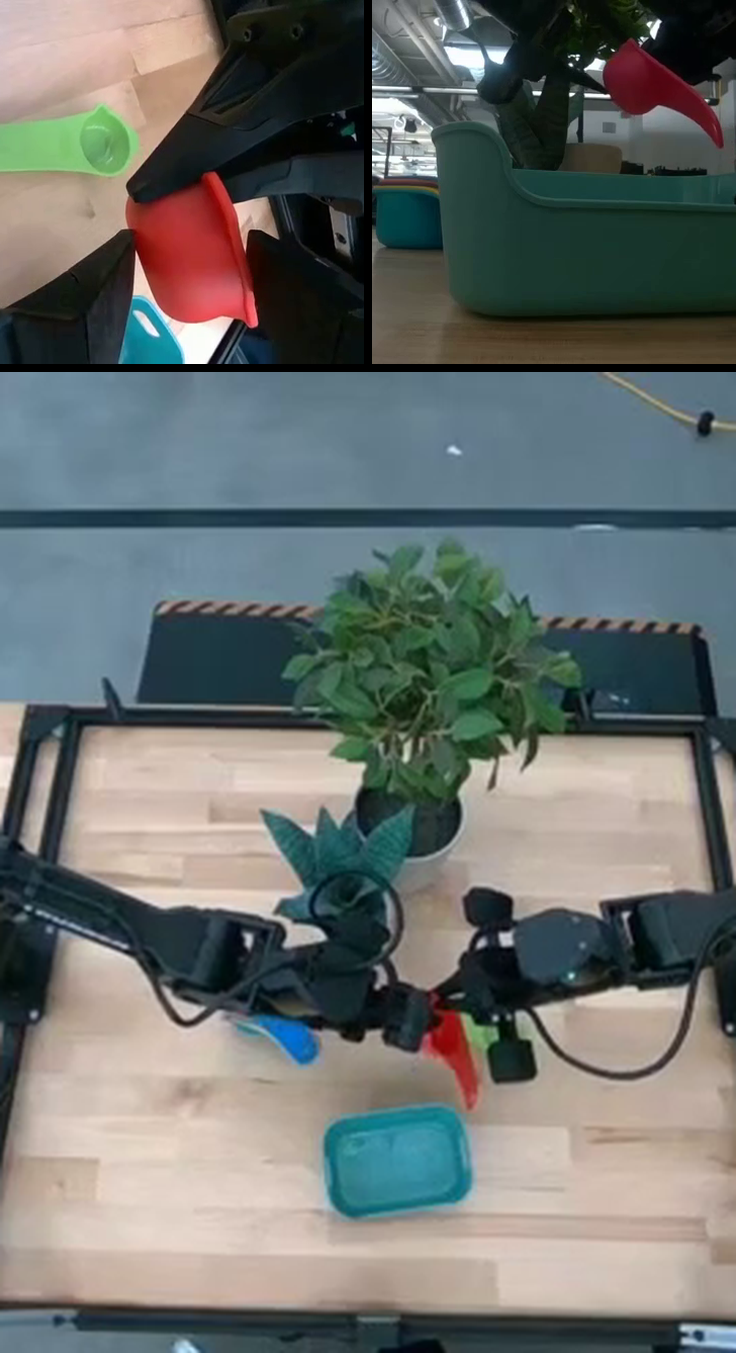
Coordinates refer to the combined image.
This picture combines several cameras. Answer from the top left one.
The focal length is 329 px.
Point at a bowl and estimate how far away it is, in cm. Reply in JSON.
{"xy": [186, 257], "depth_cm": 10.5}
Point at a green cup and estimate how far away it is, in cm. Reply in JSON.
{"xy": [51, 150], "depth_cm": 22.9}
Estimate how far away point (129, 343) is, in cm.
28.4
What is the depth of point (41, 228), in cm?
23.9
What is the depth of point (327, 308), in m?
0.063
